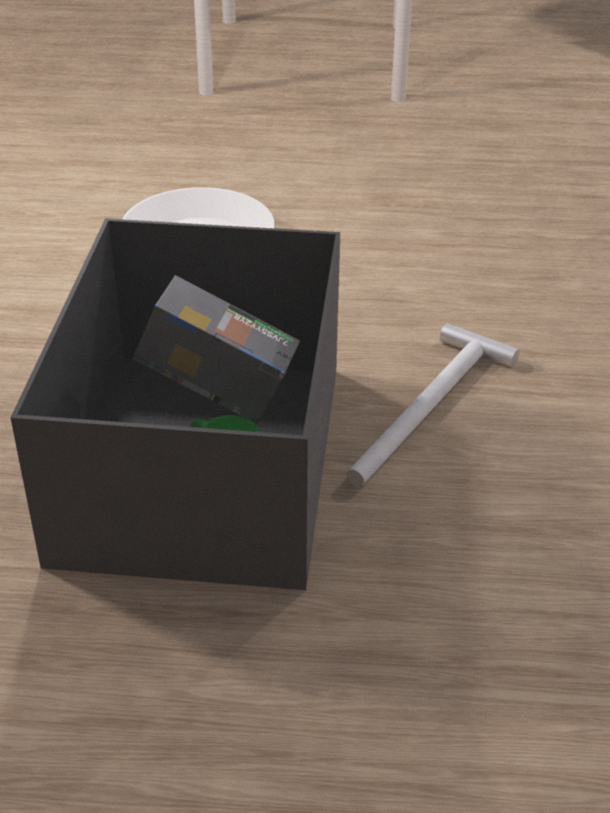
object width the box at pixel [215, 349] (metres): 0.11
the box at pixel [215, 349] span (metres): 0.16
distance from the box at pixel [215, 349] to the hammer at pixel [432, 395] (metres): 0.33
